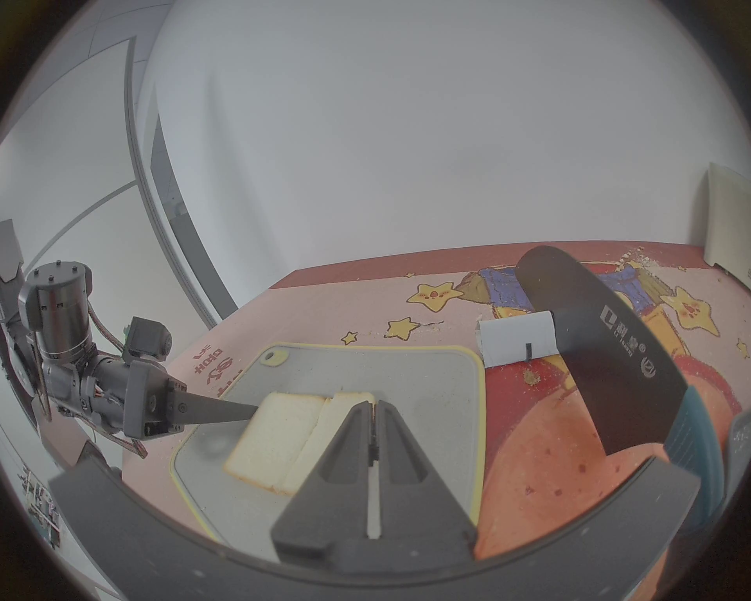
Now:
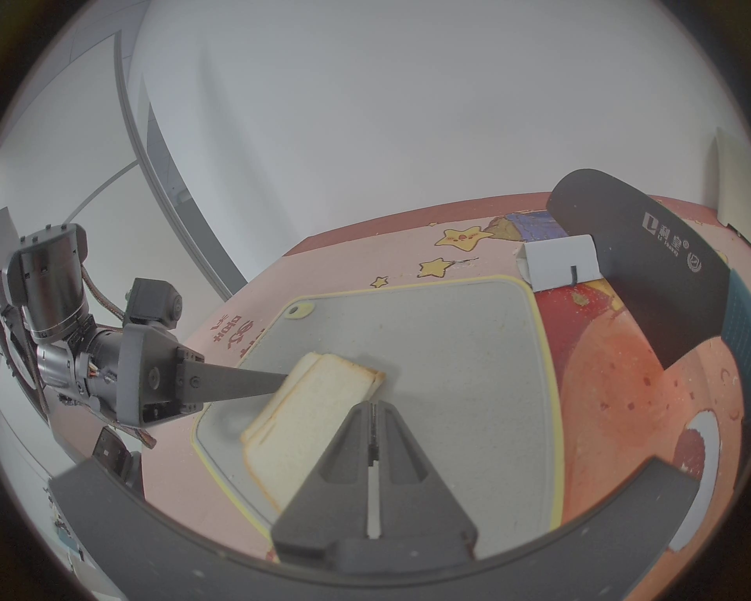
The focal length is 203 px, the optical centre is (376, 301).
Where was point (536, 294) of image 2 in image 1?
[487, 370]
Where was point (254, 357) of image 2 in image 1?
[230, 397]
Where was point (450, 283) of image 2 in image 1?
[410, 349]
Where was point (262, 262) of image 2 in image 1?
[251, 289]
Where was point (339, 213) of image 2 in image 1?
[326, 251]
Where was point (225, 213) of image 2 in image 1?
[219, 235]
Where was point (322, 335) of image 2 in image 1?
[291, 389]
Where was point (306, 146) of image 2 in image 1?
[298, 184]
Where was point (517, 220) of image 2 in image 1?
[489, 278]
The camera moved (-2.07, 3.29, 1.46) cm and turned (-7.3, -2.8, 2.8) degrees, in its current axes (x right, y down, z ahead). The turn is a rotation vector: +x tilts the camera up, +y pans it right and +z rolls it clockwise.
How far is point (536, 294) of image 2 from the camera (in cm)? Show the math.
Match in image 1: (487, 370)
Lens distortion: too large to triangulate
Depth ≈ 11.6 cm
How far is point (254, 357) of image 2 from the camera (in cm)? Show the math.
Match in image 1: (230, 397)
Lens distortion: too large to triangulate
Depth ≈ 18.5 cm
